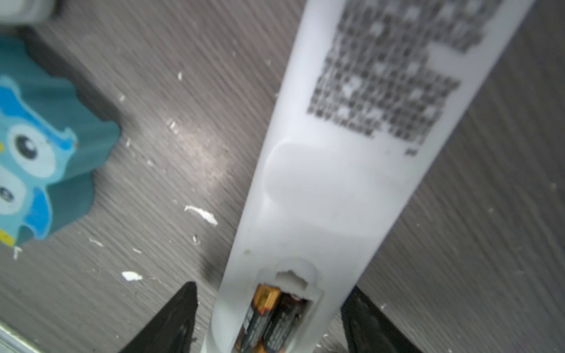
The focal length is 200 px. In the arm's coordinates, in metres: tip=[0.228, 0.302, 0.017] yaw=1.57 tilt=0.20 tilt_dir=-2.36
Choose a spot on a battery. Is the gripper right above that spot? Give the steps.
Battery: at (265, 298)
Spot straight below the gripper: (267, 291)
Gap right in the picture ≈ 0.002 m
Gap up in the picture ≈ 0.013 m, after correcting for the viewing angle (in raw pixels, the point is below the landing spot)
Picture right, in the arm's axes = (cos(yaw), sin(yaw)) = (cos(1.57), sin(1.57)) = (0.001, 1.000)
Picture up, in the arm's axes = (-sin(yaw), cos(yaw)) = (-1.000, 0.001)
Move = gap right * picture right + gap up * picture up = 0.002 * (0.001, 1.000) + 0.013 * (-1.000, 0.001) = (-0.013, 0.002) m
New position = tip + move = (0.228, 0.302) + (-0.013, 0.002) = (0.215, 0.304) m
Length of the move = sqrt((-0.013)^2 + 0.002^2) = 0.013 m
Lined up (within 0.02 m)? 0.013 < 0.02, so yes
